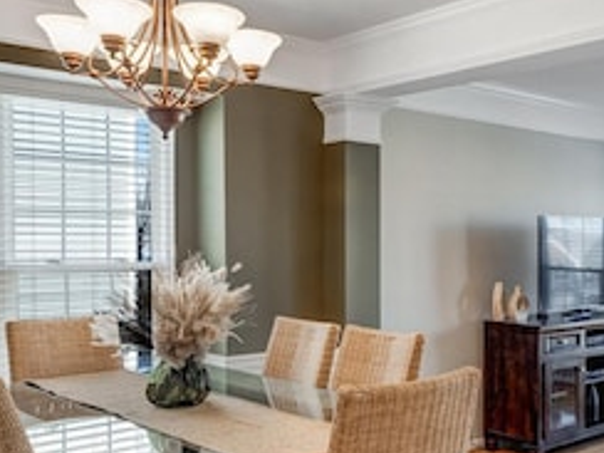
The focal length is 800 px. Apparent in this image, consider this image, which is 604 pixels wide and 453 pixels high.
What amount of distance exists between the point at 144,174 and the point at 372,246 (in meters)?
1.29

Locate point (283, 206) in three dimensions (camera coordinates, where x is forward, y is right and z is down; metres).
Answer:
(4.76, -0.08, -0.10)

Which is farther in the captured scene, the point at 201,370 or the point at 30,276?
the point at 30,276

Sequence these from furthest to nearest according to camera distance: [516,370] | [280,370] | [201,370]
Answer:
1. [516,370]
2. [280,370]
3. [201,370]

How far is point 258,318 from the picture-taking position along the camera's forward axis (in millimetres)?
4605

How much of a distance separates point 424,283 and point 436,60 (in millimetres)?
1685

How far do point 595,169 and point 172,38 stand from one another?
4314 millimetres

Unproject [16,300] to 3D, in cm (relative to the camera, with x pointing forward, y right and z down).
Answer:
(433, -134, 39)

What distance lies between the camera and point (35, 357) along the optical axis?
3565 mm

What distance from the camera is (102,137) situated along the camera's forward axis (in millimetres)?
4564

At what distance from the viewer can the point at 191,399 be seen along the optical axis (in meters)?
2.75

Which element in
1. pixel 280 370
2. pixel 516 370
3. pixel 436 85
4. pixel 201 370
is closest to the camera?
pixel 201 370

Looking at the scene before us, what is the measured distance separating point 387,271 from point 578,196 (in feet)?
6.67

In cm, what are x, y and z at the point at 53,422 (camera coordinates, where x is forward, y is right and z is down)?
(266, -74, 61)

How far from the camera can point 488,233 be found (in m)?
5.57

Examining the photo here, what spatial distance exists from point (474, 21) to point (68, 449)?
2605 mm

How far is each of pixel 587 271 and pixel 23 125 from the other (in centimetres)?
364

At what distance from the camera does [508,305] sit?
538 centimetres

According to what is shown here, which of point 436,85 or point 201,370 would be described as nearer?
point 201,370

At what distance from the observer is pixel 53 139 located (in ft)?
14.6

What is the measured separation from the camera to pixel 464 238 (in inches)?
214

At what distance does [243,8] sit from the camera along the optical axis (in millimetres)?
4155
